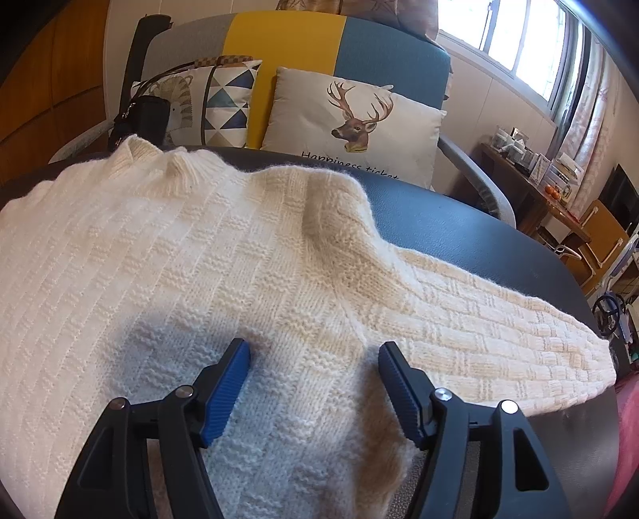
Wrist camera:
Seen from the camera, the point at [460, 306] lies at a depth of 15cm.
The distance between the lens and the point at [374, 327] is 13cm.
Looking through the camera, the point at [505, 236] is about 26cm away.
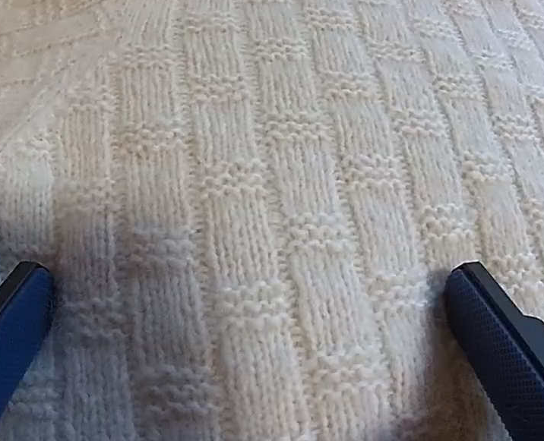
Seen from the camera, the point at [496, 390] lies at a depth of 9cm.
The distance between the lens and the point at [492, 32] is 17cm.
Looking through the camera, the point at [335, 5] is about 17cm away.
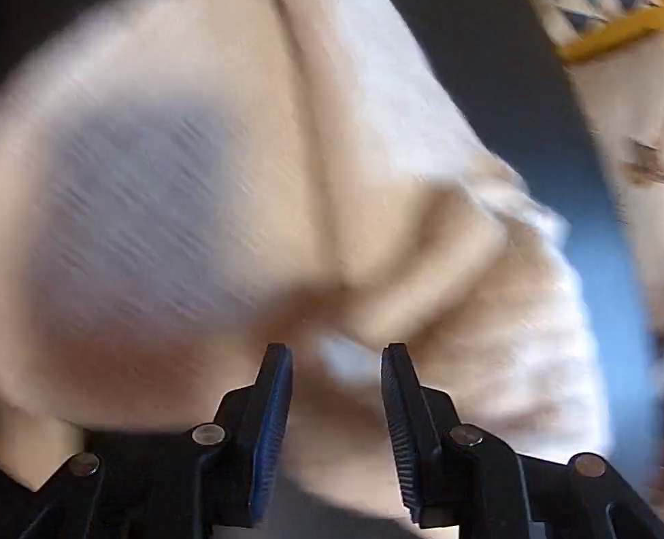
Seen from the camera, the point at [202, 76] lies at a depth of 18cm.
The distance between the lens and the point at [209, 340] is 17cm.
Looking through the camera, the point at [529, 56] is about 39cm away.
